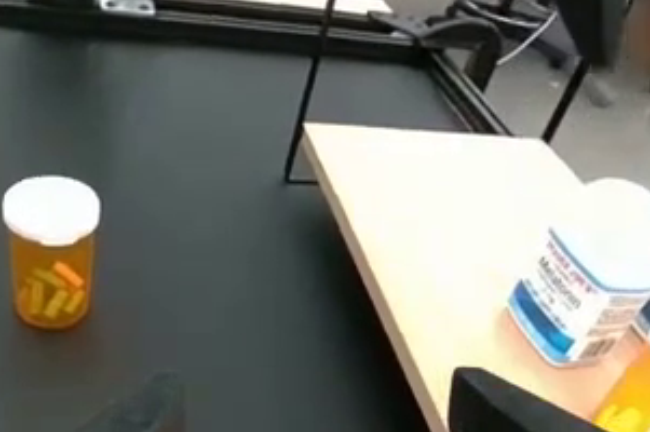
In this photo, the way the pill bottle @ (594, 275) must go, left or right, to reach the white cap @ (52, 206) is left.
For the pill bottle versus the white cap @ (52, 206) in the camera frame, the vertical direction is down.
